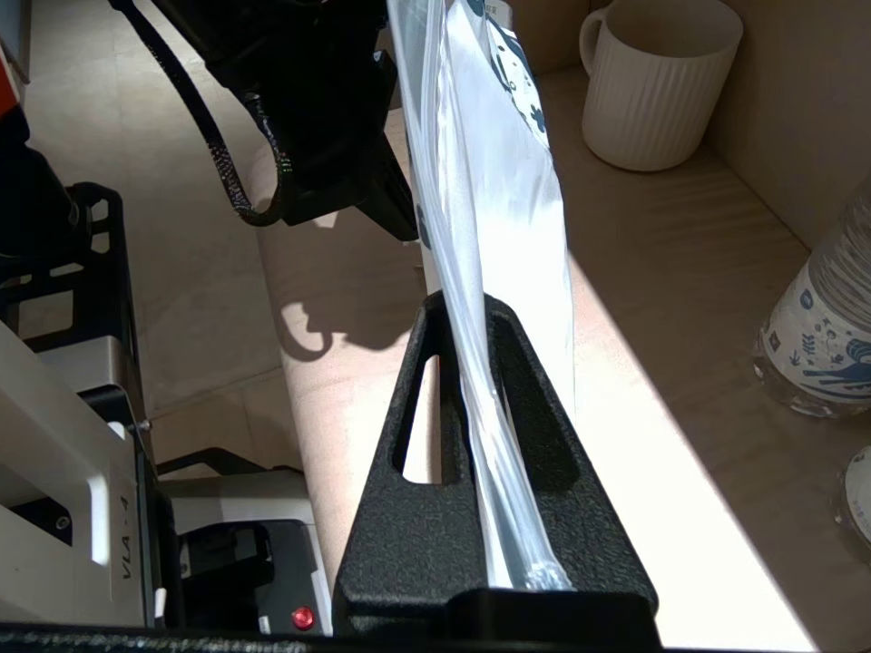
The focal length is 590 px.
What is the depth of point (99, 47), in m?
2.194
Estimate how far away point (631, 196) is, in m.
0.428
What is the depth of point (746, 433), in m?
0.319
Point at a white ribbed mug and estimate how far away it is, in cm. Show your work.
Pixel: (652, 82)
Endpoints: (588, 86), (723, 86)
Size in the image = 723 - 588 = 135 px
Physical size ~ 8.8 cm
Distance = focal length * physical size / size in the image = 590 * 8.8 / 135 = 38.5 cm
